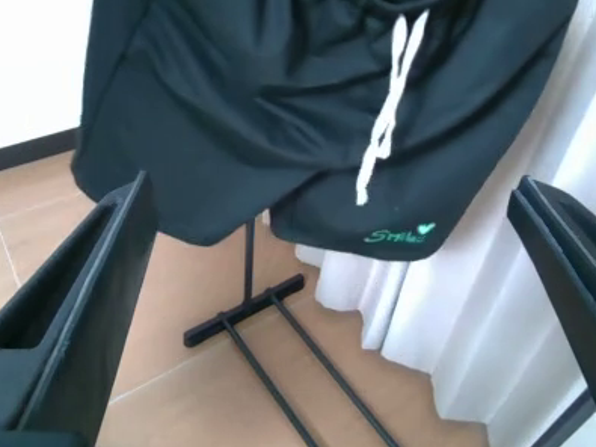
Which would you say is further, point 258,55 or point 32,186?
point 32,186

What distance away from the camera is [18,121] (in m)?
1.672

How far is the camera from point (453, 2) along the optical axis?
1.551 feet

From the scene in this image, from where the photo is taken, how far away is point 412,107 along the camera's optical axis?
56.3cm

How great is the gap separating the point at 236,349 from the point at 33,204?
86.7 centimetres

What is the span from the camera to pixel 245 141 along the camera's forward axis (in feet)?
1.806

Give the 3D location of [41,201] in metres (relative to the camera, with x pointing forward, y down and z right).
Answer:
(1.636, -0.074, -0.871)

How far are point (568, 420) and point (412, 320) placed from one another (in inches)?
25.25

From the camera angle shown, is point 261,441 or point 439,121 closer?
point 439,121

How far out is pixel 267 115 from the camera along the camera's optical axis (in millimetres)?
542

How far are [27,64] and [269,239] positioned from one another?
3.240 feet

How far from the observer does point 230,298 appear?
1493mm

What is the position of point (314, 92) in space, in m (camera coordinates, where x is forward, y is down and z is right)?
(0.526, -0.142, 0.018)

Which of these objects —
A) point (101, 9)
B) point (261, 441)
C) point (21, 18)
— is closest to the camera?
point (101, 9)

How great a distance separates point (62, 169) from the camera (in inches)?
69.71

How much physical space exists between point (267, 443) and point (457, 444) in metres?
0.475

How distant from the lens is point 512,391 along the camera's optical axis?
1.082 meters

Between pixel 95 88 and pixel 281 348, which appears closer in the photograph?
pixel 95 88

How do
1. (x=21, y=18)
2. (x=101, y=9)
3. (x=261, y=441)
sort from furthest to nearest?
(x=21, y=18)
(x=261, y=441)
(x=101, y=9)

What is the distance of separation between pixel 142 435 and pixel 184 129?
90.5 cm

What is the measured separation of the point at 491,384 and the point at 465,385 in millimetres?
58

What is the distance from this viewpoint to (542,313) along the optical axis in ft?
3.008

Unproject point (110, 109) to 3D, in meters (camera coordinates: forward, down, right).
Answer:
(0.543, -0.128, -0.211)
